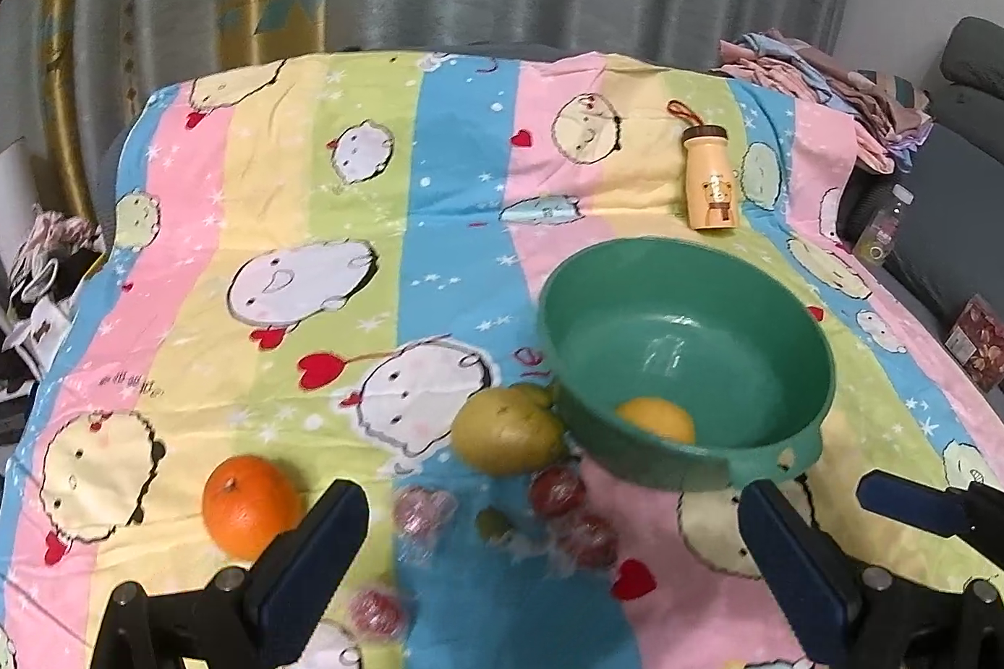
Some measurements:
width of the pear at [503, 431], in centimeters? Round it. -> 7
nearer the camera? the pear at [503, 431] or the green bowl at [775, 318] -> pear
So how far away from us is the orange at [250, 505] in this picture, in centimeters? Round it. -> 19
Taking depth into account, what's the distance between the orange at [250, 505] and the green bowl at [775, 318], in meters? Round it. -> 0.39
